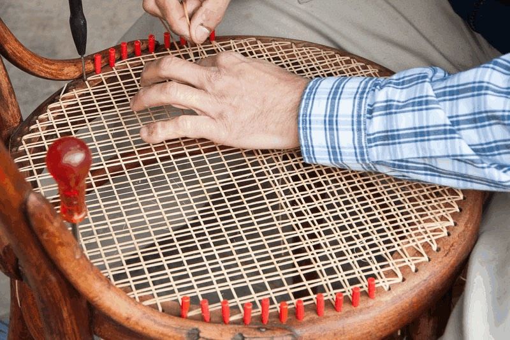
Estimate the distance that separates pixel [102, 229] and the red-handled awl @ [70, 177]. 17.3 cm.
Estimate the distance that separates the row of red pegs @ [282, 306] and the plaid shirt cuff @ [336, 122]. 18.8 cm.
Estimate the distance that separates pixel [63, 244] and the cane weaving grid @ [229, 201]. 20.8 cm.
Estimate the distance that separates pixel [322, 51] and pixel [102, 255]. 36.4 cm.
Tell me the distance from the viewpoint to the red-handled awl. 80.8 cm.
